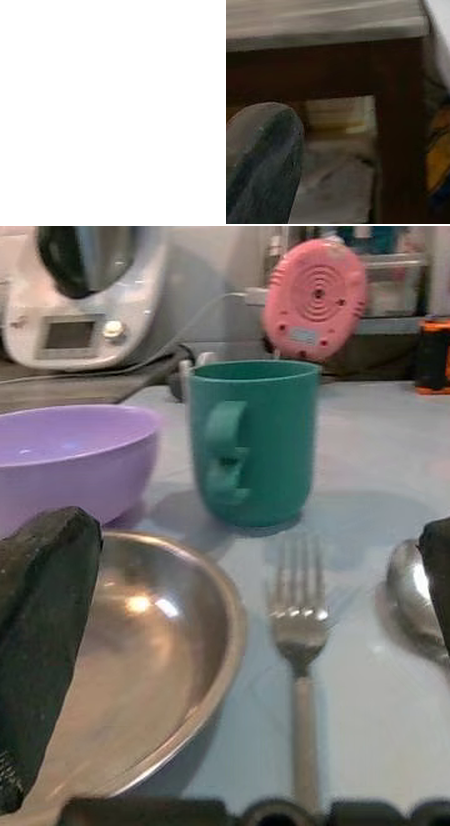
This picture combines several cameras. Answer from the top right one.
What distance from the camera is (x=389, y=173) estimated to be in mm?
597

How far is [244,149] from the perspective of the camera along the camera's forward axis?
0.080 m

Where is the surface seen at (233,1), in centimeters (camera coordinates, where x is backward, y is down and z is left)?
(-61.2, -13.8, 12.8)

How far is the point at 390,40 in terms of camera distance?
486 millimetres

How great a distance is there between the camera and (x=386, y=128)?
1.825ft

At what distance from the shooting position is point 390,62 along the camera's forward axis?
19.75 inches

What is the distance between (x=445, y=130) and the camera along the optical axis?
0.855 m

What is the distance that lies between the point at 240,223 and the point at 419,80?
457 millimetres

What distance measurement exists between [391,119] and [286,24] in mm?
159

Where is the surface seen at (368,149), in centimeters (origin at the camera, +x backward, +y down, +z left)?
(-105.5, 8.4, -6.9)

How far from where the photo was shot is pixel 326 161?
1042mm

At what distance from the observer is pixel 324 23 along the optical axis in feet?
1.621

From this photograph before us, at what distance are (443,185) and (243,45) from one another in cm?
58.4

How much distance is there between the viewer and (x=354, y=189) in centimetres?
96.2

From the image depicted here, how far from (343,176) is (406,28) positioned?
1.878 feet

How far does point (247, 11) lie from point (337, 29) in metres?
0.141

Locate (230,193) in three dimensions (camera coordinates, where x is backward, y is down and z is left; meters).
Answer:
(-0.070, 0.012, 0.015)
